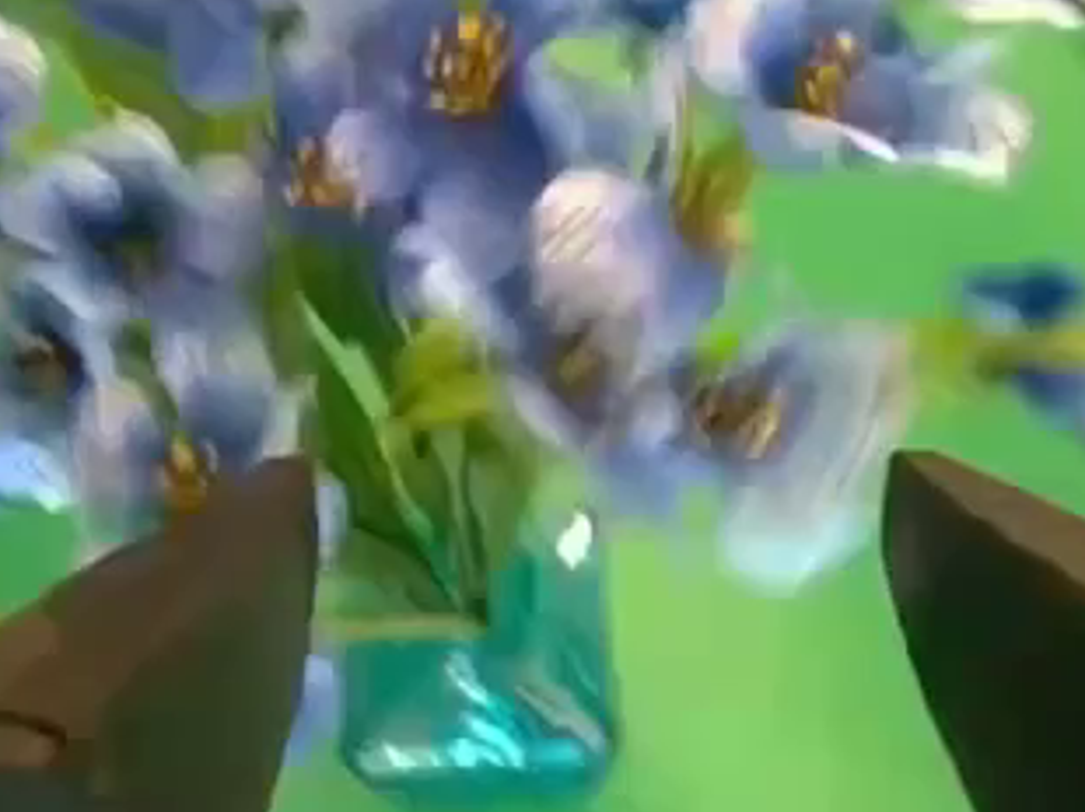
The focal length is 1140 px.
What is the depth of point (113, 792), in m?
0.063
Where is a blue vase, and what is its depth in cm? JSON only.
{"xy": [481, 712], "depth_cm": 27.2}
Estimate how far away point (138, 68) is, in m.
0.164
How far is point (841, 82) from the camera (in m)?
0.154
